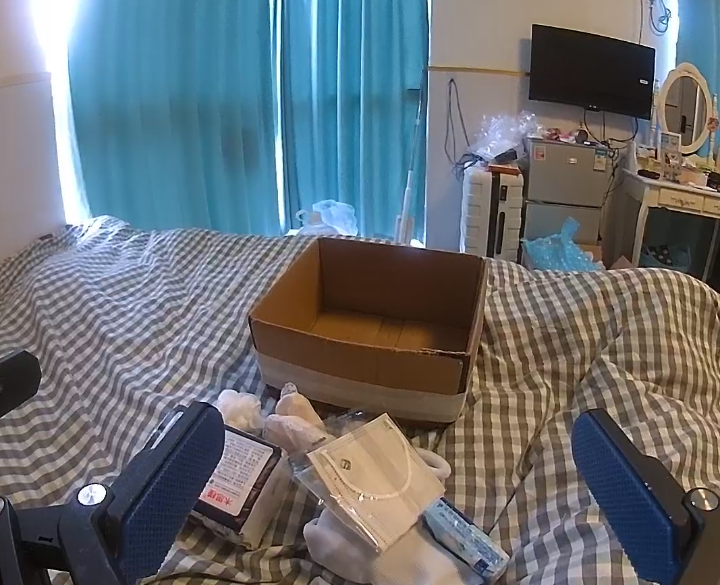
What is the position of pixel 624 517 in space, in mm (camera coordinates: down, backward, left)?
(52, -71, -59)

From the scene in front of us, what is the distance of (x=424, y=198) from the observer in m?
2.389

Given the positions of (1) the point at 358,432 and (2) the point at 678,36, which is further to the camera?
(2) the point at 678,36

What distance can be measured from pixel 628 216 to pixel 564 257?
2.114 ft

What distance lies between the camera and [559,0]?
1.631m

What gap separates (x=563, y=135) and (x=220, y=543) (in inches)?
84.81

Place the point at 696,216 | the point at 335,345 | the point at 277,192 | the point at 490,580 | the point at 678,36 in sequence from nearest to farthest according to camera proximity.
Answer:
the point at 490,580
the point at 335,345
the point at 678,36
the point at 696,216
the point at 277,192

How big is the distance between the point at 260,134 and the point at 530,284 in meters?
2.054

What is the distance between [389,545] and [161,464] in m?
0.223

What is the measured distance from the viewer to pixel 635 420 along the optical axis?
0.320 meters

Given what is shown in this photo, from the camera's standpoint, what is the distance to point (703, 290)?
400 mm

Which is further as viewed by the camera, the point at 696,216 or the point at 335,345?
the point at 696,216

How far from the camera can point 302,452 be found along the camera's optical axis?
0.340 meters

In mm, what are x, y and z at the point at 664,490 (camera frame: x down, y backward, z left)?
(43, -63, -63)

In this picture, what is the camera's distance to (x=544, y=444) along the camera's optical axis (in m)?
0.340

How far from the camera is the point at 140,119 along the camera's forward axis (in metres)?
1.332

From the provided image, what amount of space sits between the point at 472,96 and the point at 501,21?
18.55 inches

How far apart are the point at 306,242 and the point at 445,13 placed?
188.1 centimetres

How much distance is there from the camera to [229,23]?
5.596 feet

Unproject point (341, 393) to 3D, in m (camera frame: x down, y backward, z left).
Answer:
(0.098, -0.400, 0.019)

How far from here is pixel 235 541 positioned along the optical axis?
26.8 cm

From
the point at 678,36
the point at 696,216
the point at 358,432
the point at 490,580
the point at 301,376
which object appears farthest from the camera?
the point at 696,216

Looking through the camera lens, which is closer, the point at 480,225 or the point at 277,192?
the point at 480,225
